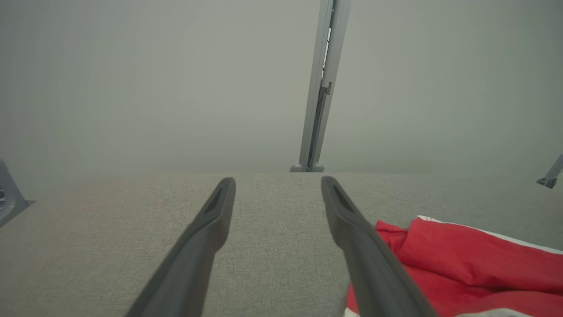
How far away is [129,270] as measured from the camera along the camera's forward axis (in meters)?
0.215

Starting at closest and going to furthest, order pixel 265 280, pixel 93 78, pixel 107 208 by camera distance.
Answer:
1. pixel 265 280
2. pixel 107 208
3. pixel 93 78

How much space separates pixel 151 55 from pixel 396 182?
2.165 ft

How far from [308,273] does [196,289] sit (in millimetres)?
187

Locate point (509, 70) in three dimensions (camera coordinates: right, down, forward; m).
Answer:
(0.714, -0.307, 0.629)

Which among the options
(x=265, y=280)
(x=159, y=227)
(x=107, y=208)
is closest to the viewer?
(x=265, y=280)

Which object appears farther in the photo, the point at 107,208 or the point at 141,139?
the point at 141,139

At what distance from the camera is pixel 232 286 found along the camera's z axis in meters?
0.207

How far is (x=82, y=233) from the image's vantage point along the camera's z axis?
0.837 ft

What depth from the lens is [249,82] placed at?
0.600m

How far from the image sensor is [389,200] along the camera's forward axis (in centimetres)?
35.8

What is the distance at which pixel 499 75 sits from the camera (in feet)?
2.083

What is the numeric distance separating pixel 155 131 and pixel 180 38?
0.899ft

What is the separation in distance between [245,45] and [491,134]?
2.894 ft

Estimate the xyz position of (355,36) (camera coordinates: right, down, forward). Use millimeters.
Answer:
(201, -356, 571)

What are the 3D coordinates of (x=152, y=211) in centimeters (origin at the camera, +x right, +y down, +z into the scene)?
(-17.9, 6.0, 30.0)

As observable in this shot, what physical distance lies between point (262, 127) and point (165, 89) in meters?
0.290

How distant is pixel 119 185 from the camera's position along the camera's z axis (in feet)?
1.183

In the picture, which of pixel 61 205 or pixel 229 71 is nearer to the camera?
pixel 61 205

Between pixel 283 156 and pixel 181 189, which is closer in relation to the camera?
pixel 181 189

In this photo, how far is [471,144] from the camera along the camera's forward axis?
0.753 metres

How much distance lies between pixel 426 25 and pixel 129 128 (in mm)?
892

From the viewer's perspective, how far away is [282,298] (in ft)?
0.657
